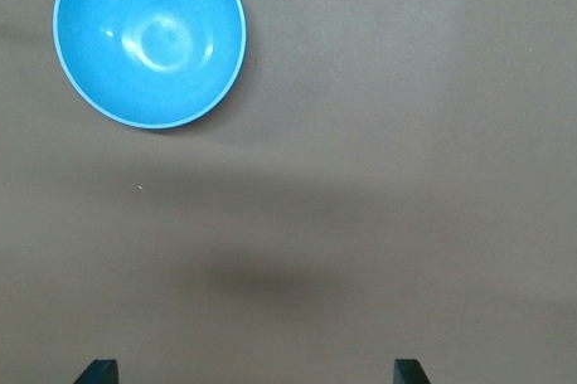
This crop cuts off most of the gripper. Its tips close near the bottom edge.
how far sideways is the blue bowl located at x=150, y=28 from the tool tip
Report lengths in inches.
left 3.8
Does the hand have to go higher or lower in its camera image to point at the blue bowl?
up
Is the blue bowl beyond where the jaws end up after a 15 inches advance along their pointing direction? Answer yes or no.
no
